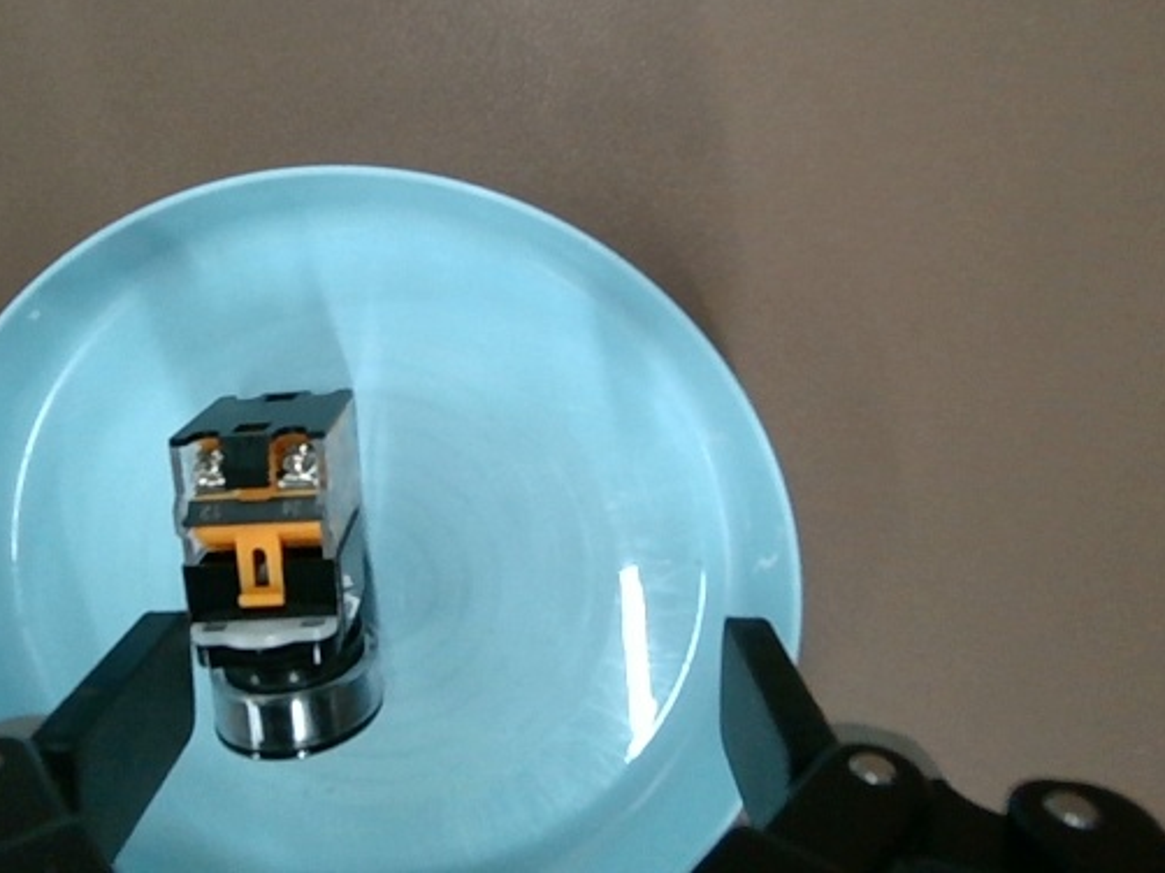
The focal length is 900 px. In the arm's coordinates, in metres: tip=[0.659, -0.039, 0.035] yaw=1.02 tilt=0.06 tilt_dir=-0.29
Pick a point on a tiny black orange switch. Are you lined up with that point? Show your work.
Tiny black orange switch: at (268, 551)
Going straight down, the gripper lands at: (464, 579)
Error right in the image ≈ -0.035 m
Error up in the image ≈ 0.021 m
Image right, in the arm's axes = (cos(yaw), sin(yaw)) = (cos(1.02), sin(1.02)) = (0.523, 0.852)
Image up, in the arm's axes = (-sin(yaw), cos(yaw)) = (-0.852, 0.523)
Move = error right · image right + error up · image up = -0.035 · (0.523, 0.852) + 0.021 · (-0.852, 0.523) = (-0.036, -0.019) m
Target = tip + move = (0.659, -0.039) + (-0.036, -0.019) = (0.623, -0.058) m
Distance to move = √((-0.036)² + (-0.019)²) = 0.041 m
Lined up (within 0.02 m)? 0.041 ≥ 0.02, so no
